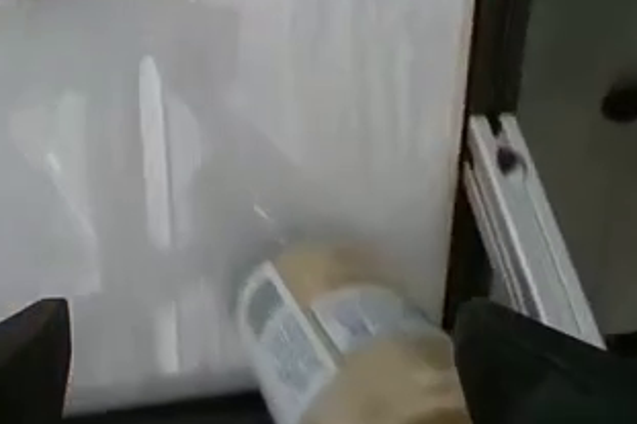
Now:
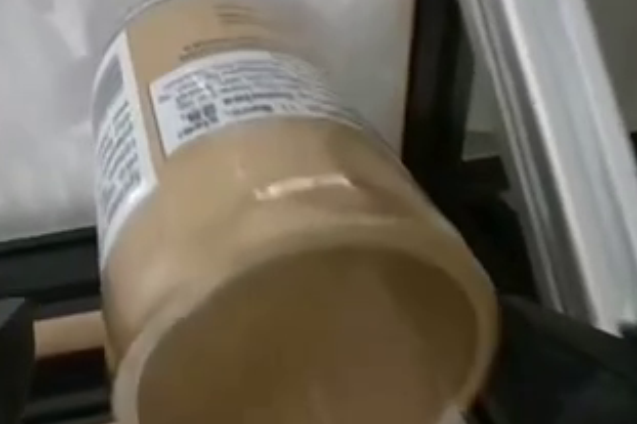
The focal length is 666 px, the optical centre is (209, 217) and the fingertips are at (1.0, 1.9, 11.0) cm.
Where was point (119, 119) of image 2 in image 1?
[289, 325]
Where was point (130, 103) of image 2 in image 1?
[295, 316]
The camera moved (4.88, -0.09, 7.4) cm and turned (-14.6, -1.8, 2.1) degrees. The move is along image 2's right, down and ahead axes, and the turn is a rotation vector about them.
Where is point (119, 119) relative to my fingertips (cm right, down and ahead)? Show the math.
Match in image 1: (289, 325)
Lens distortion: small
Corrected for the turn = (289, 325) rotated by (14.6, 1.8, -2.1) degrees = (310, 151)
Parallax in x = 310 - 119 = 191 px
Pixels from centre = 310 - 209 = 101 px
Depth = (focal length · move right - pixels from centre · move ahead) / parallax = (666 · 4.88 - 101 · 7.4) / 191 = (3250.08 - 747.4) / 191 = 2502.68 / 191 = 13.1 cm
Right of the camera = (x - centre x) · depth / focal length = (119 - 209) · 13.1 / 666 = -1.8 cm
Down from the camera = (y - centre y) · depth / focal length = (119 - 217) · 13.1 / 666 = -1.9 cm
Offset = (right, down, depth) - fingertips = (-1.8, -1.9, 13.1) - (1.0, 1.9, 11.0) = (-2.8, -3.8, 2.1) cm
If I closed now, would that point be between the fingertips? no
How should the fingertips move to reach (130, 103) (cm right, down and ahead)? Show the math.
Match in image 1: (295, 316)
Lens distortion: small
Corrected for the turn = (295, 316) rotated by (14.6, 1.8, -2.1) degrees = (316, 142)
Parallax in x = 316 - 130 = 186 px
Pixels from centre = 316 - 209 = 107 px
Depth = (focal length · move right - pixels from centre · move ahead) / parallax = (666 · 4.88 - 107 · 7.4) / 186 = (3250.08 - 791.8) / 186 = 2458.28 / 186 = 13.2 cm
Right of the camera = (x - centre x) · depth / focal length = (130 - 209) · 13.2 / 666 = -1.6 cm
Down from the camera = (y - centre y) · depth / focal length = (103 - 217) · 13.2 / 666 = -2.3 cm
Offset = (right, down, depth) - fingertips = (-1.6, -2.3, 13.2) - (1.0, 1.9, 11.0) = (-2.6, -4.2, 2.2) cm
If I closed now, would that point be between the fingertips? no
